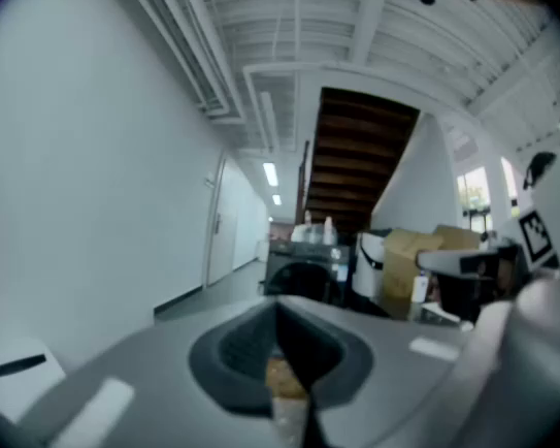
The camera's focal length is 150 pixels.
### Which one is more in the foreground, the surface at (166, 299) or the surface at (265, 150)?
surface at (166, 299)

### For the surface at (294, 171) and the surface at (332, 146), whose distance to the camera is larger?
surface at (294, 171)

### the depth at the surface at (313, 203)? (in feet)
8.6

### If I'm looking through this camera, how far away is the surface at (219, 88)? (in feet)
3.8

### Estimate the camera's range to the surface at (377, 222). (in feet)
8.1

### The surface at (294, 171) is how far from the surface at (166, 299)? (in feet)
10.7

